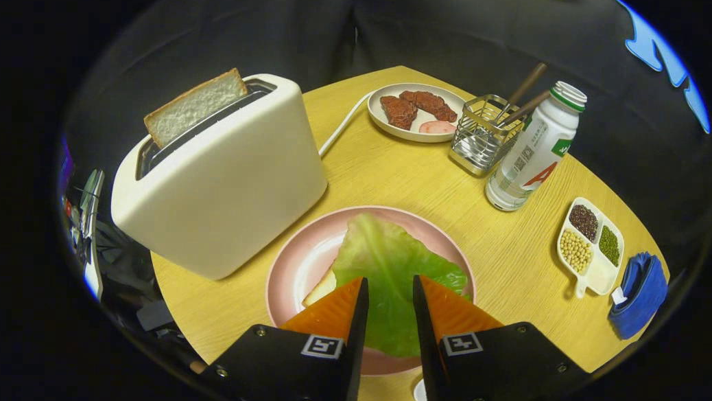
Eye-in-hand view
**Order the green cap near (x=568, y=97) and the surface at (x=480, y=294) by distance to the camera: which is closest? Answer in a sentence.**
When the green cap near (x=568, y=97) and the surface at (x=480, y=294) are compared by distance to the camera, the closer is the green cap near (x=568, y=97).

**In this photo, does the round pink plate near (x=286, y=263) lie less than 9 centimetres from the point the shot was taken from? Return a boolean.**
False

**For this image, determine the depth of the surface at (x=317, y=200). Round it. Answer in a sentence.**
Looking through the camera, the surface at (x=317, y=200) is about 28 centimetres away.

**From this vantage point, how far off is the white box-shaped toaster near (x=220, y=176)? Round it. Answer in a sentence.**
From the viewpoint of this photo, the white box-shaped toaster near (x=220, y=176) is 16 centimetres away.

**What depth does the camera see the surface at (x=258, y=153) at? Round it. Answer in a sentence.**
The surface at (x=258, y=153) appears at a camera distance of 17 centimetres.

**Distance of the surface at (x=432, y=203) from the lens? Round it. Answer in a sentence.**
The distance from the camera to the surface at (x=432, y=203) is 28 centimetres.

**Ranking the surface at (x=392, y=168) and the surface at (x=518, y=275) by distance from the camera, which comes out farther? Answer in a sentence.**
Depth comparison of the surface at (x=392, y=168) and the surface at (x=518, y=275): the farther is the surface at (x=392, y=168).

